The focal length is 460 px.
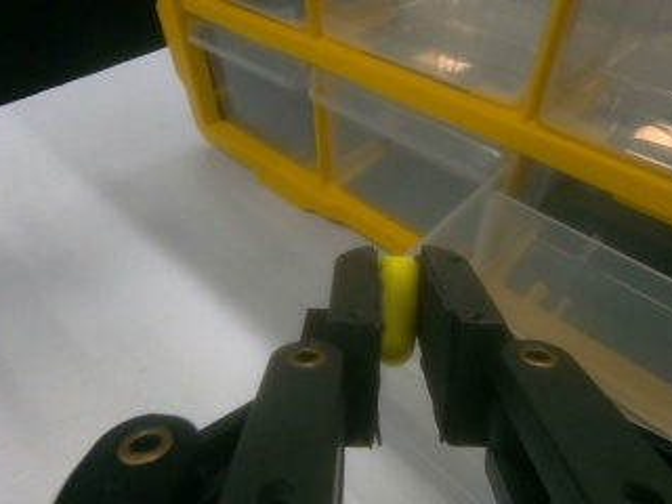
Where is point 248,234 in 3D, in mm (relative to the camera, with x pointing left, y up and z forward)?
(58, 12, 308)

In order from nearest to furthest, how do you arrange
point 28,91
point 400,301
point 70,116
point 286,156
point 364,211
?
point 400,301, point 364,211, point 286,156, point 70,116, point 28,91

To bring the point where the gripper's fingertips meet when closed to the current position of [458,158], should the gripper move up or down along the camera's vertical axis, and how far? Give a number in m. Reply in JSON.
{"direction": "up", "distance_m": 0.050}

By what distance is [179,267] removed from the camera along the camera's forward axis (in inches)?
11.42

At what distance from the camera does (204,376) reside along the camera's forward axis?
0.237 meters

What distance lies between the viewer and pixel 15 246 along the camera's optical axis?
0.307 m

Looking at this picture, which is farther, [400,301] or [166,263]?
[166,263]

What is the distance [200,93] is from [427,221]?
0.658 ft

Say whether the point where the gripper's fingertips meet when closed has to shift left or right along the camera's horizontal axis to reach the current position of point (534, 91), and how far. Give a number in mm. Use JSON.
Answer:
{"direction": "right", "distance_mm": 60}

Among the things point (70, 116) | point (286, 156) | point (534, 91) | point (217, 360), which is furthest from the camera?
point (70, 116)

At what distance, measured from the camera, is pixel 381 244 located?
284 mm

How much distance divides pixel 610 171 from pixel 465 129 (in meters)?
0.060

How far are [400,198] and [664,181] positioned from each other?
5.35 inches

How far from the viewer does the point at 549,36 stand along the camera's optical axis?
153mm

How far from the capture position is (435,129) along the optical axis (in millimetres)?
205

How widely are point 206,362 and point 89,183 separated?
193 millimetres

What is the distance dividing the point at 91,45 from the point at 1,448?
1.337ft

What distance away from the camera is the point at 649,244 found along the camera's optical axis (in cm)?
17.0

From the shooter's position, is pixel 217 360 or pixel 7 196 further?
pixel 7 196

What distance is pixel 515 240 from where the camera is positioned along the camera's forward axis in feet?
0.607

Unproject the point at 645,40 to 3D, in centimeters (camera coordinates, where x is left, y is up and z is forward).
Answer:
(-9.8, 6.7, 13.9)

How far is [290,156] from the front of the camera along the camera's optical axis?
1.055 feet

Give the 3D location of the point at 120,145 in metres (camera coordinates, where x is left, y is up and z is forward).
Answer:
(0.177, 0.088, 0.383)

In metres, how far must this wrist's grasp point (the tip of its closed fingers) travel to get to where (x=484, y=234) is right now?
0.096

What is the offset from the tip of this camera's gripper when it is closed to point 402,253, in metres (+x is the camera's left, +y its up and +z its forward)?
(-0.026, 0.008, 0.159)

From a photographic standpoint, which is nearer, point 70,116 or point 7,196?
point 7,196

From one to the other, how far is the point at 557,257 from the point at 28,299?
28.9 cm
